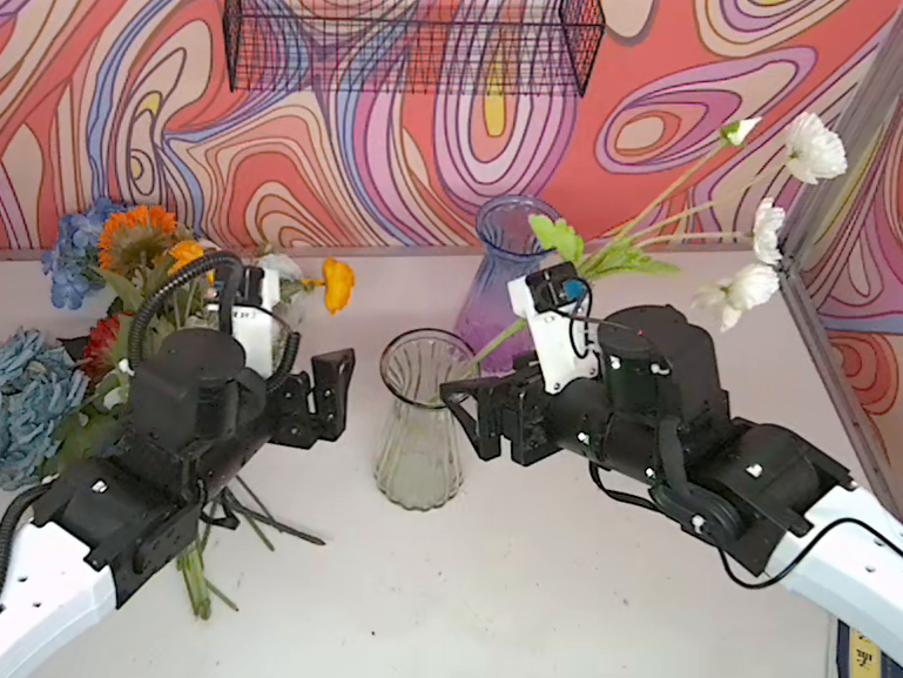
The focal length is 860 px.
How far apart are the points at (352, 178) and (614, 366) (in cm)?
69.9
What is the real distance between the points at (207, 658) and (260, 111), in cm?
66.3
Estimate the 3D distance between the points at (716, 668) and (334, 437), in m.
0.49
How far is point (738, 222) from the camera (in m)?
1.27
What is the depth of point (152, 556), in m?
0.54
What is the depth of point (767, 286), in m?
0.67
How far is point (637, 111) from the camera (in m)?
1.12
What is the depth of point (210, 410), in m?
0.56
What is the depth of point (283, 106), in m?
1.11
